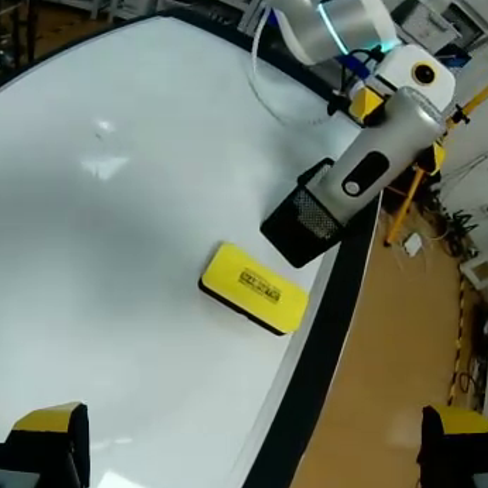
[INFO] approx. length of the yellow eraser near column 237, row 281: 10.8 cm.
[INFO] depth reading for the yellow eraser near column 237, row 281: 29.1 cm.
